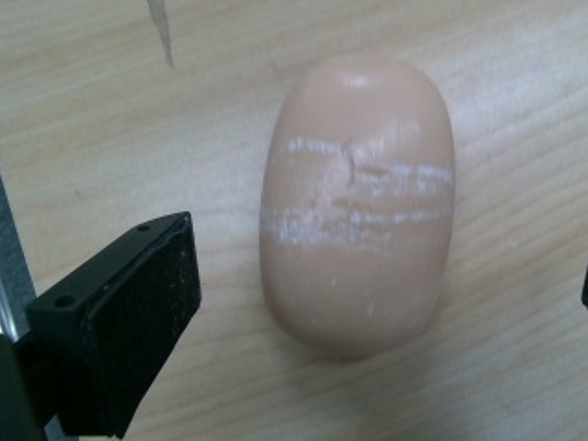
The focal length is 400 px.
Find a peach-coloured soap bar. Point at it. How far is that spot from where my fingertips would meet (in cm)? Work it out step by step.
Where the fingertips would meet: at (383, 247), depth ≈ 11.4 cm
Peach-coloured soap bar: at (359, 188), depth ≈ 11.1 cm
Ahead = object depth − fingertip depth = 11.1 − 11.4 = -0.3 cm
Right of the fingertips ≈ -0.7 cm
Down from the fingertips ≈ -1.6 cm
Total distance = √(ahead² + right² + down²) = √((-0.3)² + (-0.7)² + (-1.6)²) = 1.8 cm
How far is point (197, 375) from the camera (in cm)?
13.5
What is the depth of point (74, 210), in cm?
14.1
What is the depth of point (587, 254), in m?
0.135
